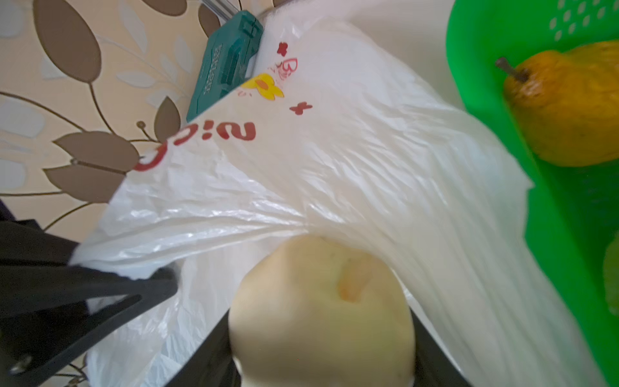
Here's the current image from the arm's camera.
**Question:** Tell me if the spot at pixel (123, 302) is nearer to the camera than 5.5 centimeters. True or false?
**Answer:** False.

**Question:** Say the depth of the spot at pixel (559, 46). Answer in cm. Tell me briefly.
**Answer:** It's 17.0 centimeters away.

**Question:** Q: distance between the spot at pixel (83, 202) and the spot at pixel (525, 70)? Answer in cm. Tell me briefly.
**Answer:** Looks like 76.0 centimeters.

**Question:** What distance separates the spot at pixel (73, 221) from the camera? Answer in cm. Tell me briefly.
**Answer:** 48.2 centimeters or so.

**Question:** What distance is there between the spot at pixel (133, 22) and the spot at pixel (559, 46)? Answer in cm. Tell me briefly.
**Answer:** 72.8 centimeters or so.

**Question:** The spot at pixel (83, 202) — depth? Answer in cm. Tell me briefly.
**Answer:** It's roughly 48.7 centimeters from the lens.

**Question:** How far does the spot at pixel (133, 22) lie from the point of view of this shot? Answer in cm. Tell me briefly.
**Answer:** Around 49.0 centimeters.

